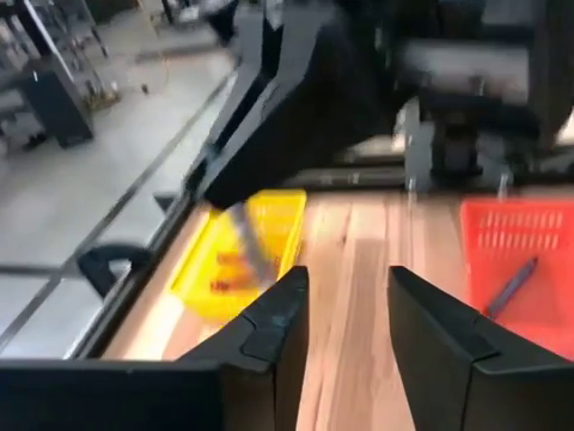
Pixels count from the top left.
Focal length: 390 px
**Question:** Who's farther from the camera here, the surface at [6, 201] or the surface at [423, 34]? Format: JSON
**Answer:** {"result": "surface at [6, 201]"}

**Question:** Determine whether the surface at [97, 144] or the surface at [555, 177] is closer to the camera. Format: JSON
**Answer:** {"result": "surface at [555, 177]"}

**Question:** Please tell me the depth of the surface at [71, 234] as seen from the camera. Use m. Round it. Format: JSON
**Answer:** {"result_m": 2.2}

**Question:** The surface at [164, 35] — depth? Use m. Round it. Format: JSON
**Answer:** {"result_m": 5.2}

**Question:** 5m — is the surface at [36, 281] closer than that to the camera? Format: JSON
**Answer:** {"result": true}

**Question:** Length of the straight line joining the surface at [71, 234] and the surface at [555, 177]? Use m. Round it. Format: JSON
**Answer:** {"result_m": 2.3}

**Question:** How much is the distance from the surface at [36, 281] to the surface at [423, 34]? Use m. Round it. Format: JSON
**Answer:** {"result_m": 2.2}

